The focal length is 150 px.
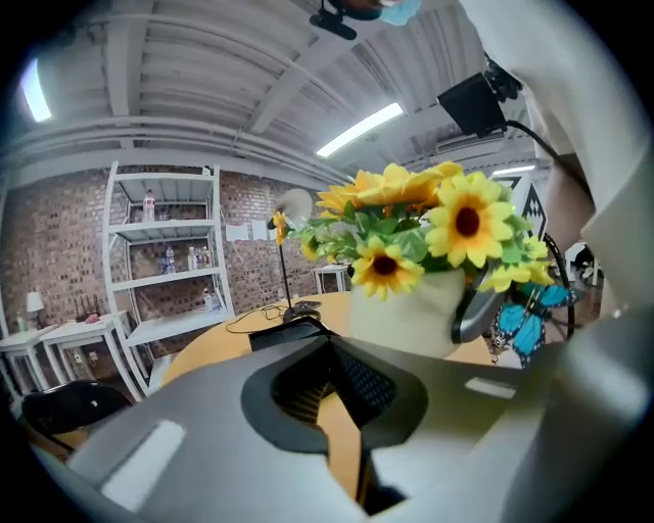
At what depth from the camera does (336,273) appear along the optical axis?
252.5 cm

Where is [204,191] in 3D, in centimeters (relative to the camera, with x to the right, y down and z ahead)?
(-130.0, -74.8, 131.9)

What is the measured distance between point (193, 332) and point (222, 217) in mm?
1464

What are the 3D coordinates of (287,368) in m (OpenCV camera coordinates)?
(-0.020, 0.055, 0.069)

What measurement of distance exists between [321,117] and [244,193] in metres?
1.587

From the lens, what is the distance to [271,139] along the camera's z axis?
2.048 metres

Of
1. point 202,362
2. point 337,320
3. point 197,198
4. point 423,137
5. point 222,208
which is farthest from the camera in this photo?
point 423,137

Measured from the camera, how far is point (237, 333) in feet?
1.774

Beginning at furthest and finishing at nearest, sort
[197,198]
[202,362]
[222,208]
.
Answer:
[222,208]
[197,198]
[202,362]

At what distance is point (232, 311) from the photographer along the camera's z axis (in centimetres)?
122.7

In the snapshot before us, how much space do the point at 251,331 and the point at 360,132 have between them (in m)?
2.195

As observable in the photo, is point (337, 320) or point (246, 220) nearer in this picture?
point (337, 320)

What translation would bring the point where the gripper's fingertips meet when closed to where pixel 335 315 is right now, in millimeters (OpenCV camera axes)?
(33, 182, 537)

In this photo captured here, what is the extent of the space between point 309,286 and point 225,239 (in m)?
1.564

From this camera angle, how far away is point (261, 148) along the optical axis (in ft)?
5.785

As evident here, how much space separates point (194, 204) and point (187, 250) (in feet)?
1.871

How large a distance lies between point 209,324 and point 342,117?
304.3 centimetres

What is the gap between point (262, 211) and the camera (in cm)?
217.0

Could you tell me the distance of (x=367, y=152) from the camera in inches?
101.49

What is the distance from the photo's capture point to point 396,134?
1910mm

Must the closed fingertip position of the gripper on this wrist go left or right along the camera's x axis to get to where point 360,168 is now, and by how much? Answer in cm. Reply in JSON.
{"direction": "right", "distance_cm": 81.4}

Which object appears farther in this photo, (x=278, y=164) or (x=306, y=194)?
(x=278, y=164)

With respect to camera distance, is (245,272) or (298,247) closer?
(245,272)

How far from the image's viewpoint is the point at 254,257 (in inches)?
80.78

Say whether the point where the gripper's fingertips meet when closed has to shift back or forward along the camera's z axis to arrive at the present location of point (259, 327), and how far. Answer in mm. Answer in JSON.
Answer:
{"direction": "forward", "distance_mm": 481}

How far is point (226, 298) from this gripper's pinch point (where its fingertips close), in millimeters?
1422

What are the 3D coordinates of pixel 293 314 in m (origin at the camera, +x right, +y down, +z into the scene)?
(-0.145, 0.237, 0.659)
